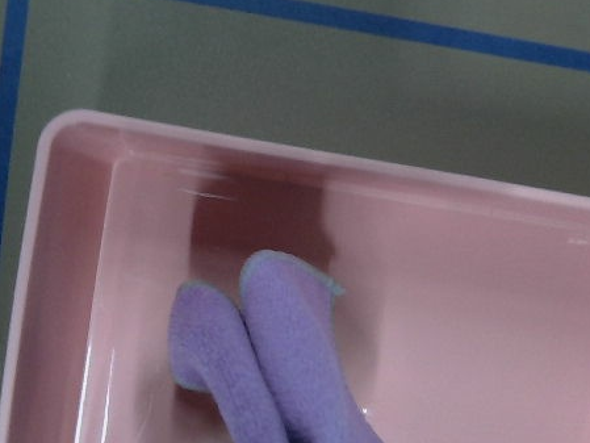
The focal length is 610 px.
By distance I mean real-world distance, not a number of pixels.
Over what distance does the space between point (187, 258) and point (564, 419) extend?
0.220 m

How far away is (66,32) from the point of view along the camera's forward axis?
29.1 centimetres

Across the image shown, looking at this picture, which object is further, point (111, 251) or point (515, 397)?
point (515, 397)

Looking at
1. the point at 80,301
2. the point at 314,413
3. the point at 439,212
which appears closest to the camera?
the point at 314,413

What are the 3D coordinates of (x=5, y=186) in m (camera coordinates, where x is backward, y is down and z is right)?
(-0.293, -0.018, -0.143)

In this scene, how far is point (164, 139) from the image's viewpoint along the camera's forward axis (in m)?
0.215

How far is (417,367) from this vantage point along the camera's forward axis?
0.323 metres

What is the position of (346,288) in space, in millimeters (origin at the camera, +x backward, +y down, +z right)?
(-315, 35, 26)

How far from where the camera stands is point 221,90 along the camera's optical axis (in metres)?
0.304

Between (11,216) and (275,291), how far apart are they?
16.0 cm

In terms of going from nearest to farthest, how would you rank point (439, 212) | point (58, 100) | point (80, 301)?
1. point (80, 301)
2. point (58, 100)
3. point (439, 212)

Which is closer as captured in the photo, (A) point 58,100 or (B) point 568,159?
(A) point 58,100

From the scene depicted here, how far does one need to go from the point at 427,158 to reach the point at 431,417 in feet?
0.448

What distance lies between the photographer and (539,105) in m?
0.330

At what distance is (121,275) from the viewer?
0.294 metres

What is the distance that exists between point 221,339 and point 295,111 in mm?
149

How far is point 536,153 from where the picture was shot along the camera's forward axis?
0.332 meters

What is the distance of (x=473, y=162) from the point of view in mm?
327

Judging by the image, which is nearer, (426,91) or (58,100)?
(58,100)

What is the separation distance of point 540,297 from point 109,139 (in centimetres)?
23.3

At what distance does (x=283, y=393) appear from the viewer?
18.9 centimetres

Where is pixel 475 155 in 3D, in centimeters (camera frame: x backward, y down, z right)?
(-32.7, -3.4, 9.4)

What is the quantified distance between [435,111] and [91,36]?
178mm
